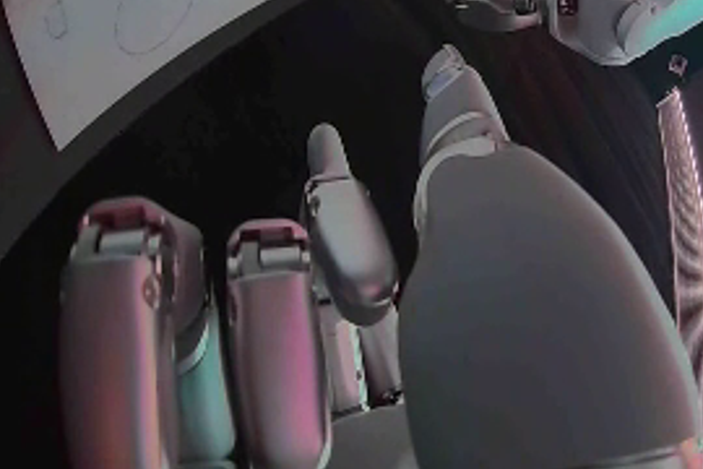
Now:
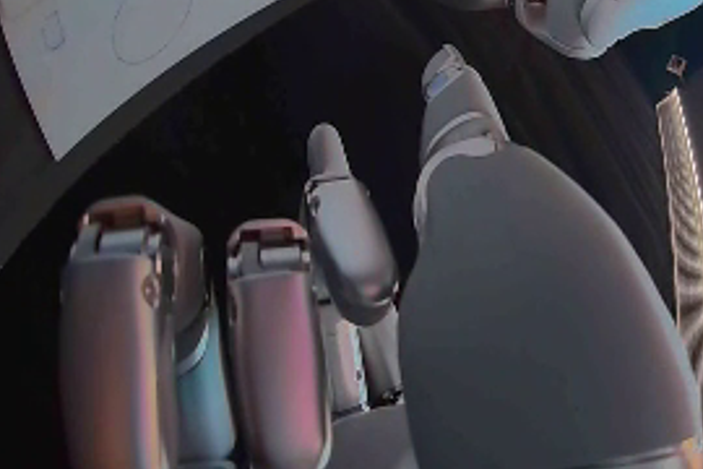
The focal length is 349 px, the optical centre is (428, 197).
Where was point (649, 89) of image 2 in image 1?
[650, 87]
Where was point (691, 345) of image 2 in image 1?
[691, 345]
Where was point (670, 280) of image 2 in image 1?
[670, 280]
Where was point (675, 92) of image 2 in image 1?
[676, 91]
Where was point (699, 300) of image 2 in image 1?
[699, 302]
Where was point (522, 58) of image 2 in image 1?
[522, 56]
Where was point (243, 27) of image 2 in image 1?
[245, 21]
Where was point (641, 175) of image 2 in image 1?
[642, 175]
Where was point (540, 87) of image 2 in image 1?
[540, 85]
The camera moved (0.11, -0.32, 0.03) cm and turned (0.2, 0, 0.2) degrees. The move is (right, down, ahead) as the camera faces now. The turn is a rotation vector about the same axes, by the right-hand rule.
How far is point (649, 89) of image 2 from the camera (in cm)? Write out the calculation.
Match in image 1: (650, 87)
Lens distortion: too large to triangulate
Estimated depth ≈ 237.4 cm
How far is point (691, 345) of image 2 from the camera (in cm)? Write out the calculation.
Match in image 1: (691, 345)
Lens distortion: too large to triangulate
Estimated depth ≈ 117.0 cm
